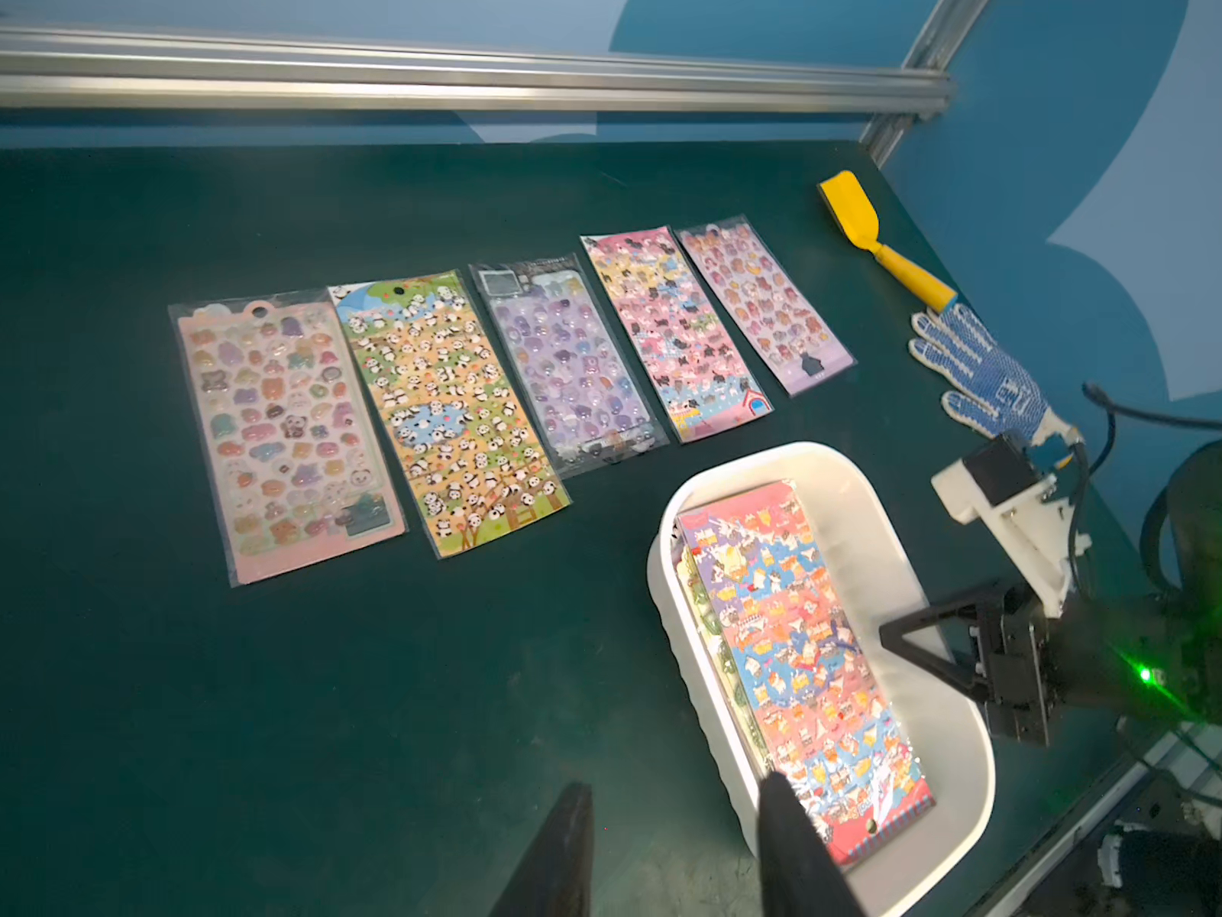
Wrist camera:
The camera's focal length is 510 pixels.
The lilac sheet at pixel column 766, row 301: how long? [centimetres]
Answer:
19.8 cm
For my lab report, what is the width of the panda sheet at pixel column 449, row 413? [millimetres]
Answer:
92 mm
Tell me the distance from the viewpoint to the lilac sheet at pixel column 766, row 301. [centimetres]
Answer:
52.2 cm
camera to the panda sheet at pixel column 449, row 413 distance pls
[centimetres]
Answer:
37.7 cm
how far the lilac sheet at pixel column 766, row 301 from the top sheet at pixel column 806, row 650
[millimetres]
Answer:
328 mm
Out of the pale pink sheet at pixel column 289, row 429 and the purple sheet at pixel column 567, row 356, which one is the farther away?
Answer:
the purple sheet
